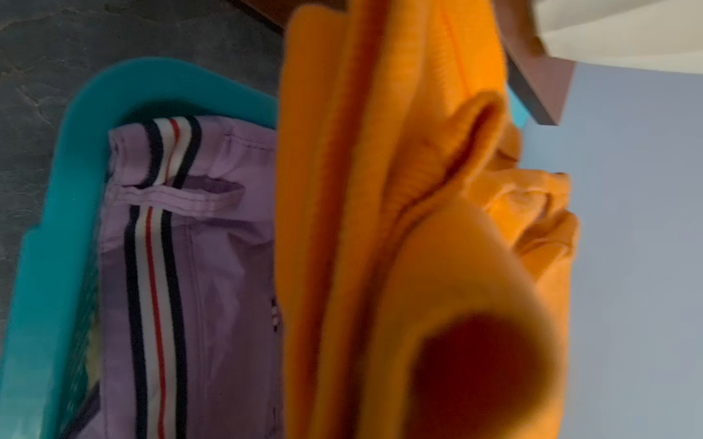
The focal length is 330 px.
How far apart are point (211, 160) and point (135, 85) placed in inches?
1.33

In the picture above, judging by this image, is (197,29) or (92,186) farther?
(197,29)

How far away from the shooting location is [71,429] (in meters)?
0.14

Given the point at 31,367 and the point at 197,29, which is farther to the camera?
the point at 197,29

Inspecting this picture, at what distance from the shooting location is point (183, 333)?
0.14 metres

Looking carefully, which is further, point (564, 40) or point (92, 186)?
point (564, 40)

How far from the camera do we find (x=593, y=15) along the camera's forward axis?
0.491 feet

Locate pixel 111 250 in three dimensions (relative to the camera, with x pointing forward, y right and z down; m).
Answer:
(0.130, -0.094, 0.011)

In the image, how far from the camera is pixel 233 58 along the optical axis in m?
0.23

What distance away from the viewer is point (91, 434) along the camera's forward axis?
135mm

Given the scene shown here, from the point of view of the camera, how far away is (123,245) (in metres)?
0.13

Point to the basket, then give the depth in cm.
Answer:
(52, 273), 10.6 cm

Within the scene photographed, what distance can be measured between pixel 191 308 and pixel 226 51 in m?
0.17

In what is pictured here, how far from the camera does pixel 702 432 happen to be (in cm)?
45.3

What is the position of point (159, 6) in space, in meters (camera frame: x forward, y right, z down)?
(0.193, -0.116, -0.121)

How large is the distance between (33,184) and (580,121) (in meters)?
0.63

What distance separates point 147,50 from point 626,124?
0.58m

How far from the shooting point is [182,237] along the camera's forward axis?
0.14m

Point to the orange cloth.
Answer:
(391, 221)
